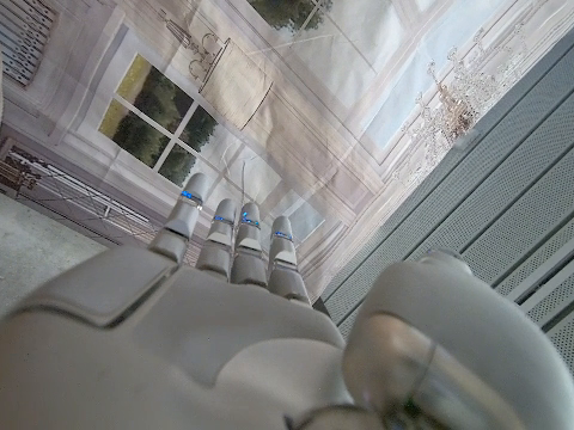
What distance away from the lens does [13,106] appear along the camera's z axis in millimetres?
462

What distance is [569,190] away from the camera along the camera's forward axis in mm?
1121

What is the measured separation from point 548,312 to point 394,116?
2.997 feet

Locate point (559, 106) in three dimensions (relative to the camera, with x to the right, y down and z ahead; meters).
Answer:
(1.277, -0.468, 1.349)

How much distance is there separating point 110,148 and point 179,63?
0.22m

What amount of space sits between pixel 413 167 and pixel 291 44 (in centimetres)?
38.2

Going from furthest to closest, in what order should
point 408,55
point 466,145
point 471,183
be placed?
point 466,145 → point 471,183 → point 408,55

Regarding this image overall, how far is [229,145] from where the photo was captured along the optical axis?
584 mm

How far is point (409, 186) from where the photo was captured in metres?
0.69

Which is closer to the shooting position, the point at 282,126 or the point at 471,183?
the point at 282,126

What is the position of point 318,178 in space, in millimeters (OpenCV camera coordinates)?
(69, -75, 606)

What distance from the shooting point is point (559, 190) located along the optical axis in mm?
1148

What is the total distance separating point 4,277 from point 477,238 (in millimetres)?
1615

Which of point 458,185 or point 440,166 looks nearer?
point 458,185

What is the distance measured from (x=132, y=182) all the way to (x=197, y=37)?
30.4 cm

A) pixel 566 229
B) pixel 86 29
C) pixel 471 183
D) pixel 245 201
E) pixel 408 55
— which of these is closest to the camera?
pixel 86 29

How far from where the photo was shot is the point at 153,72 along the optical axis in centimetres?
50.7

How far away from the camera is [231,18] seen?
0.49 metres

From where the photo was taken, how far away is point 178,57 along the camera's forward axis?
505mm

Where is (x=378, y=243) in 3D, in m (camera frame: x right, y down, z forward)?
(0.550, 0.161, 1.647)

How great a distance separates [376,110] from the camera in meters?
0.56

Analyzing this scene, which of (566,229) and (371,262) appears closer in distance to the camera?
(566,229)

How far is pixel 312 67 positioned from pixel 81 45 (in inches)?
16.48
